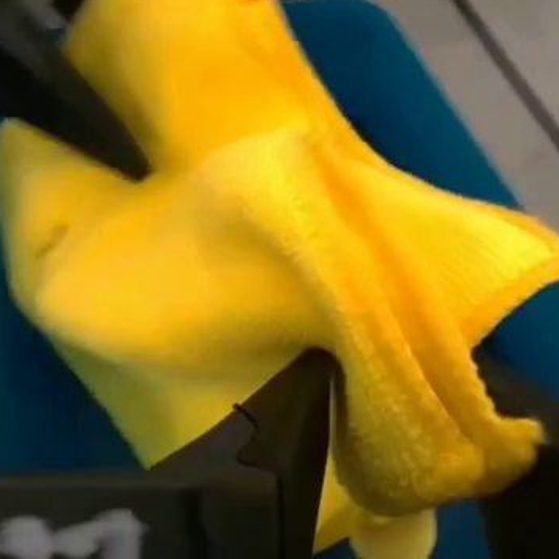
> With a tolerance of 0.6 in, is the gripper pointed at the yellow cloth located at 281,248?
No.
